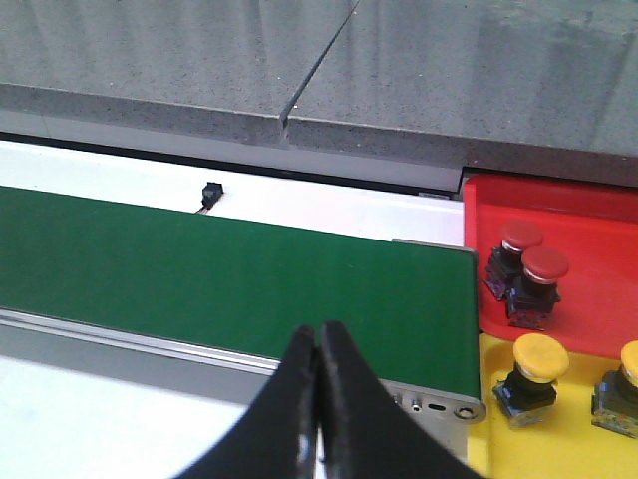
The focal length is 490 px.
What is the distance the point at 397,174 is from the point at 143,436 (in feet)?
1.340

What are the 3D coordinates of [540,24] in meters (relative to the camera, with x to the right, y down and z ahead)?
(0.390, -0.353, 0.859)

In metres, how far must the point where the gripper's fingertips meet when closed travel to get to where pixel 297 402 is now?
0.038

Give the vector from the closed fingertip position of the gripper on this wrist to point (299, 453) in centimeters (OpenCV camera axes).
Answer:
(-0.5, -0.2, -5.1)

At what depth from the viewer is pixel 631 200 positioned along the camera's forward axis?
1.852 feet

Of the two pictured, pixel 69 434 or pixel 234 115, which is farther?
pixel 234 115

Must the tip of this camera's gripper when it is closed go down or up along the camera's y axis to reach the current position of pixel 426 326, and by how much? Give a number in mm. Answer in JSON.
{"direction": "down", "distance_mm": 45}

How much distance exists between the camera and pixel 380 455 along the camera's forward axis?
6.4 centimetres

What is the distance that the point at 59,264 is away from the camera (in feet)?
1.440

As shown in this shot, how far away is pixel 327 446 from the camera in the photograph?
0.090m

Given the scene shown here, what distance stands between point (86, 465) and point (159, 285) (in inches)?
5.65

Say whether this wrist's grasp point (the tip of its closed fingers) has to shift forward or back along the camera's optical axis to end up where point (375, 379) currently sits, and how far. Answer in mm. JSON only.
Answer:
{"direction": "back", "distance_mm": 29}

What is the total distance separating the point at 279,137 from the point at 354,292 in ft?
0.901

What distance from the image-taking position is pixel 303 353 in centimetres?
9.6

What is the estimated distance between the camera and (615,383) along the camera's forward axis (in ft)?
1.220

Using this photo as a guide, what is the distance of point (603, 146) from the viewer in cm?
54.2

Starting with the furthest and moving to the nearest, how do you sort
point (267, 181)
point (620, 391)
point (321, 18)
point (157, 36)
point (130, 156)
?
point (321, 18)
point (157, 36)
point (130, 156)
point (267, 181)
point (620, 391)

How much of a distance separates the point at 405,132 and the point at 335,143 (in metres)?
0.086

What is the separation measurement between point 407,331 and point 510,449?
0.117m

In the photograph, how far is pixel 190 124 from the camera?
0.634 meters

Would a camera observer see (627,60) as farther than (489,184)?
Yes

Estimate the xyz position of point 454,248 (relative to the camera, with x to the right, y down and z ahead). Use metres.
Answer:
(0.127, 0.019, 0.450)

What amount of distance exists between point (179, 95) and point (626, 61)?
649 mm

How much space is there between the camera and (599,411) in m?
0.380

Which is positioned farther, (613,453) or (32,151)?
(32,151)

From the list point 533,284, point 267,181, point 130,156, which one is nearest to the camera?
point 533,284

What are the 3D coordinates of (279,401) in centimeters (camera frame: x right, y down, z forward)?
(-0.6, 2.8, 8.0)
